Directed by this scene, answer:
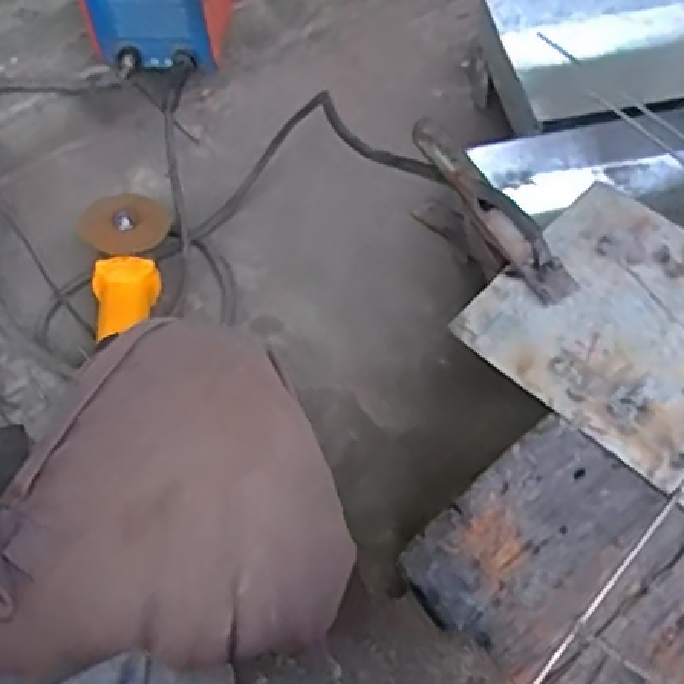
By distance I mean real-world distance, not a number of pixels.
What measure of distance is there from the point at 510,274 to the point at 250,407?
8.35 inches

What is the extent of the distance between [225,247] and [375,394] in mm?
271

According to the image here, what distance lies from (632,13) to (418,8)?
305mm

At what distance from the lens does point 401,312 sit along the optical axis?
42.81 inches

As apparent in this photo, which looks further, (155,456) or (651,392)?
(651,392)

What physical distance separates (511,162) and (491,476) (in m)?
0.541

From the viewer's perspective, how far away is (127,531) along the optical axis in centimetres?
40.7

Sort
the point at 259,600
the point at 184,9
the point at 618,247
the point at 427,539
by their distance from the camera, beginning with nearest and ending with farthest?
the point at 259,600 → the point at 427,539 → the point at 618,247 → the point at 184,9

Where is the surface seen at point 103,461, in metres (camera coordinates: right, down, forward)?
(-0.113, 0.056, 0.420)

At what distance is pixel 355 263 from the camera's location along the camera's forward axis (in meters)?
1.099

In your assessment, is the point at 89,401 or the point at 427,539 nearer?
the point at 89,401

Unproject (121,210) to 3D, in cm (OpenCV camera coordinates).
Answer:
(-25.3, -15.1, 100.4)

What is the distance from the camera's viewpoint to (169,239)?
3.417 feet

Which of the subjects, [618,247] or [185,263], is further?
[185,263]

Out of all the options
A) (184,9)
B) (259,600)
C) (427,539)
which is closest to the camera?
(259,600)

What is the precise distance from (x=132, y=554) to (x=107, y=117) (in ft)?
2.884

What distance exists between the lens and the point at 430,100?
1184 mm

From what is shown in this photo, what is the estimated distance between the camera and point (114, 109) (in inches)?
45.51

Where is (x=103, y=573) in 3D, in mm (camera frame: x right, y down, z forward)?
(-108, 104, 402)

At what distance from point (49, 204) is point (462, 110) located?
565 millimetres

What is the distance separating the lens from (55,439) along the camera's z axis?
1.435 ft

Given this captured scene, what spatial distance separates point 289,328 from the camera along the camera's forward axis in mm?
1018

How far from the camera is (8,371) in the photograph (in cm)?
102.2
